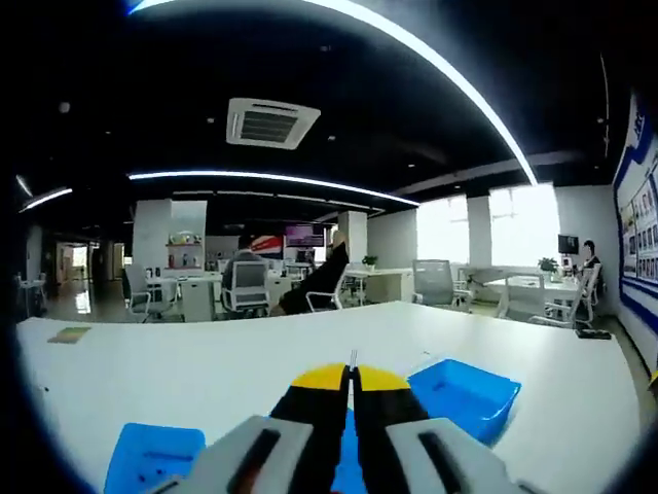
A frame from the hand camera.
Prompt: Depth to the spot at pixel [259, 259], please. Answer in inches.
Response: ~94.9 inches

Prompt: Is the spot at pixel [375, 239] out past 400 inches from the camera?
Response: no

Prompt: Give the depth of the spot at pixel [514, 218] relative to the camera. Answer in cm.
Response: ~333.8 centimetres

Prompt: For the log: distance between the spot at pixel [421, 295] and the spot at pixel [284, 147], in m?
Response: ~2.365 metres

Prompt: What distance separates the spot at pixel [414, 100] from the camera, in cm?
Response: ~167.9 centimetres

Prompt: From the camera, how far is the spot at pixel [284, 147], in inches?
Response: ~94.2 inches

